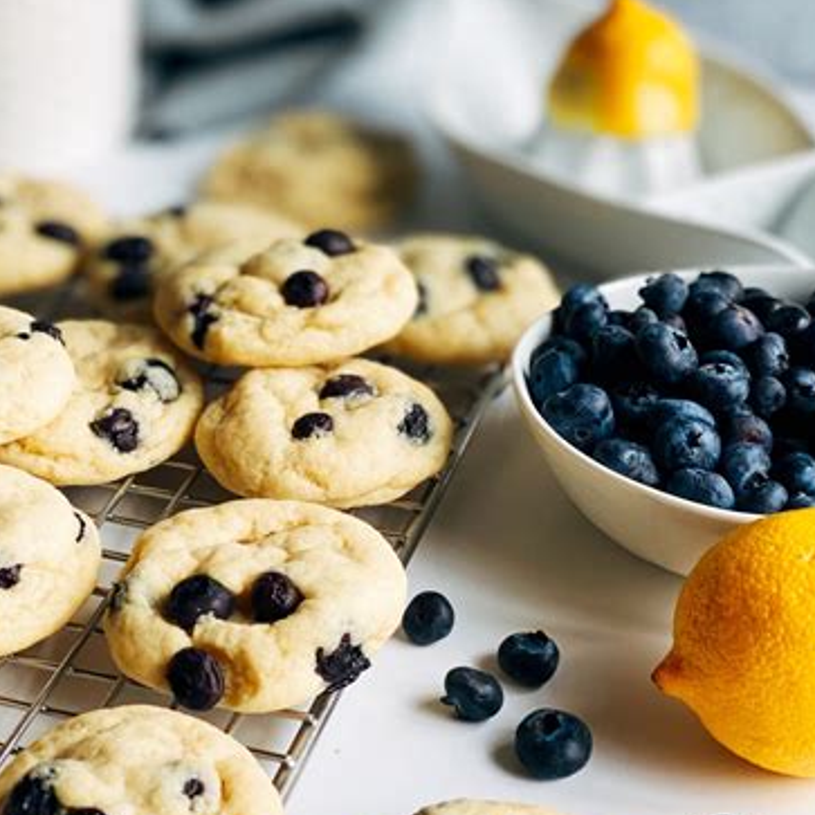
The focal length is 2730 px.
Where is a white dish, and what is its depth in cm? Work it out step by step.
Position in the image: (580, 216)
Endpoints: (463, 72), (804, 257)
Apparent size = sqrt((804 - 463)**2 + (257 - 72)**2) = 388 px
Physical size ~ 10.7 cm
Depth = focal length * physical size / apparent size = 2730 * 10.7 / 388 = 75.3 cm
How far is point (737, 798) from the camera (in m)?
0.568
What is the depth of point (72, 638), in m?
0.595
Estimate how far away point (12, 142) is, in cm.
79.5
